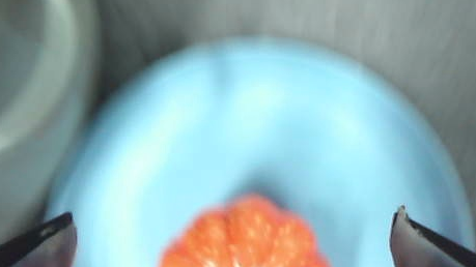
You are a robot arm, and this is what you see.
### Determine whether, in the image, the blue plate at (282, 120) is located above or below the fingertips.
In the image, the blue plate at (282, 120) is above the fingertips.

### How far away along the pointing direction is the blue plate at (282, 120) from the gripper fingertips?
12.4 centimeters along the approach axis.

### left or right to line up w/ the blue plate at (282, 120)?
I'm going with right.

